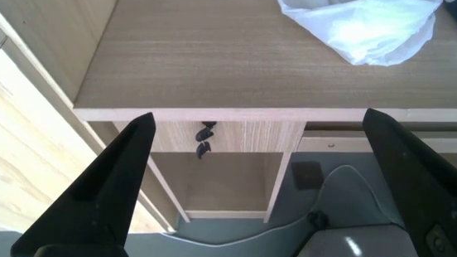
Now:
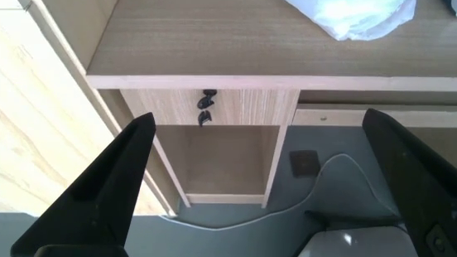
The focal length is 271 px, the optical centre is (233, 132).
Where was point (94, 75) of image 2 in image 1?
[83, 107]
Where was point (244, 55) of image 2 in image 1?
[247, 84]
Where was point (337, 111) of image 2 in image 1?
[346, 138]
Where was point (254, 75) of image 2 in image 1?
[258, 108]
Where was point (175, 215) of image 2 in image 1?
[174, 231]
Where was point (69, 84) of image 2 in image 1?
[55, 118]
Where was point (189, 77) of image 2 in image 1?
[186, 110]
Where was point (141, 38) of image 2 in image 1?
[135, 64]
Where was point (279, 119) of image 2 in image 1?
[283, 146]
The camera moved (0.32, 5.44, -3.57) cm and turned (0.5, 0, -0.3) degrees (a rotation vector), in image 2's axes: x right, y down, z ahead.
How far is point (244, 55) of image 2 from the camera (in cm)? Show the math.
Same point in image 1: (247, 84)
Lens distortion: small
Corrected for the turn = (247, 84) rotated by (-0.5, 0, 0.3) degrees = (247, 87)
Disparity in y = 87 − 55 = 32 px
Pixels from centre = 87 − 132 = -45 px
Depth = (focal length × move down − pixels from centre × move ahead) ÷ disparity = (271 × 5.44 − (-45) × (-3.57)) ÷ 32 = (1474.24 − 160.65) ÷ 32 = 1313.59 ÷ 32 = 41.0 cm
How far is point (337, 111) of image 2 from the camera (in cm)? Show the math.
Same point in image 1: (346, 138)
Lens distortion: small
Corrected for the turn = (346, 138) rotated by (-0.5, 0, 0.3) degrees = (346, 141)
Disparity in y = 141 − 111 = 30 px
Pixels from centre = 141 − 132 = 9 px
Depth = (focal length × move down − pixels from centre × move ahead) ÷ disparity = (271 × 5.44 − 9 × (-3.57)) ÷ 30 = (1474.24 − (-32.13)) ÷ 30 = 1506.37 ÷ 30 = 50.2 cm
